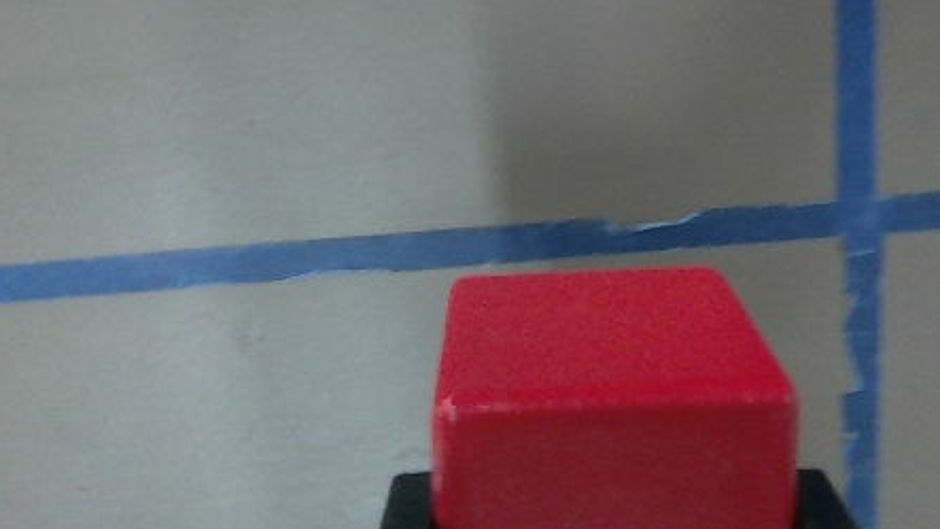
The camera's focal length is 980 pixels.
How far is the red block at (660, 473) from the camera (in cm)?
13.3
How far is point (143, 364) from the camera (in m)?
0.259
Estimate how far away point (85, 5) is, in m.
0.241
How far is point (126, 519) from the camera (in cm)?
26.8
